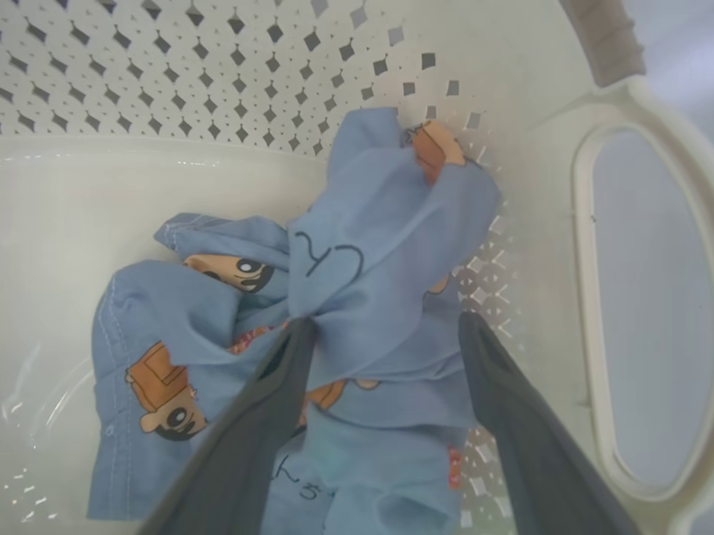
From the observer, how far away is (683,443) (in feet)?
0.932

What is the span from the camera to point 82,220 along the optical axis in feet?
0.601

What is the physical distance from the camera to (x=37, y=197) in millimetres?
176

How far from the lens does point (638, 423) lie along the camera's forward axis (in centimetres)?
27.5
